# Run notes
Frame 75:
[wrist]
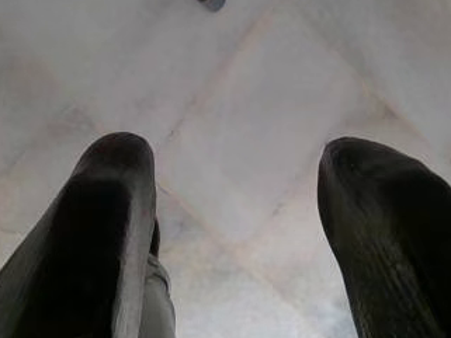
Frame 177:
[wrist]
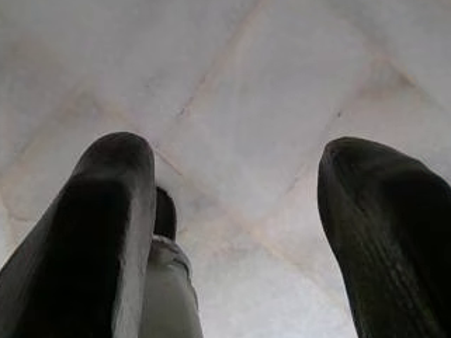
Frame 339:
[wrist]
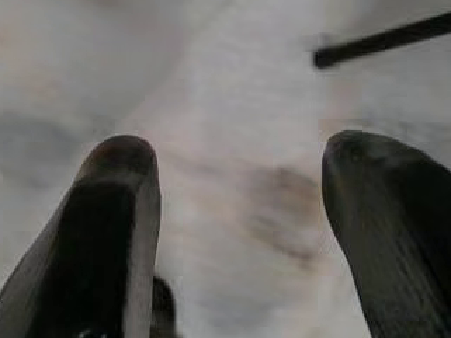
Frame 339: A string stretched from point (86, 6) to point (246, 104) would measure 22 cm.
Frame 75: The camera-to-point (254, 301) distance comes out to 67 cm.
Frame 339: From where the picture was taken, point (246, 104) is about 67 cm away.
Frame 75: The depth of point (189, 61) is 66 cm.
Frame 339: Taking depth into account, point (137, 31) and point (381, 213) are 61 cm apart.
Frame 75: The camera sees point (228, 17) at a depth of 67 cm.
